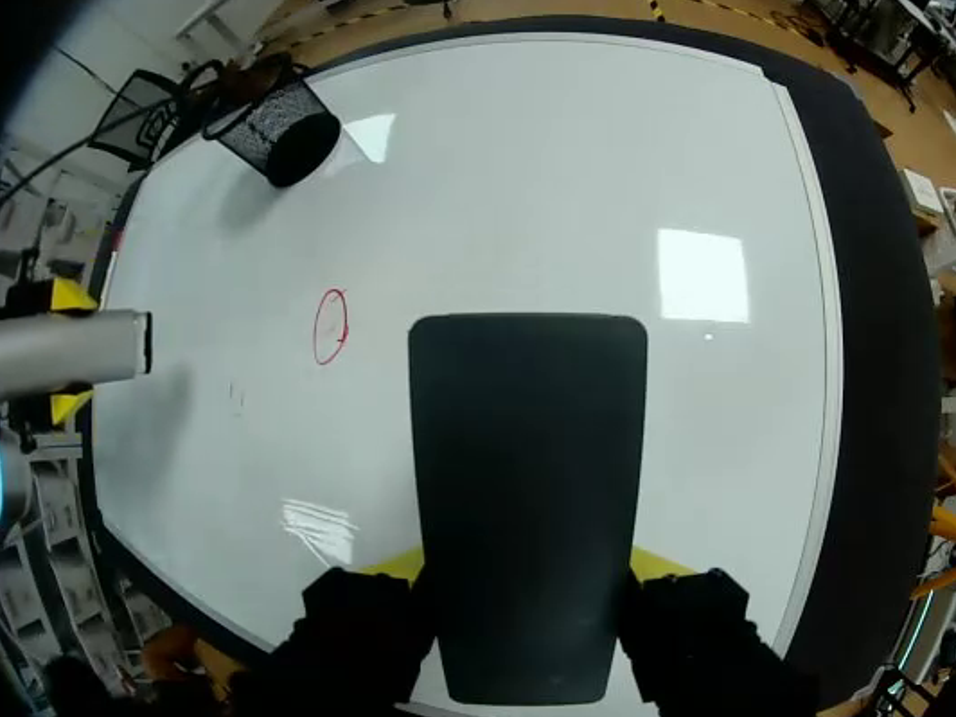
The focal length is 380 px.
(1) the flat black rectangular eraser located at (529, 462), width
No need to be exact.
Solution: To fit around the flat black rectangular eraser located at (529, 462), the fingers should spread 2 inches.
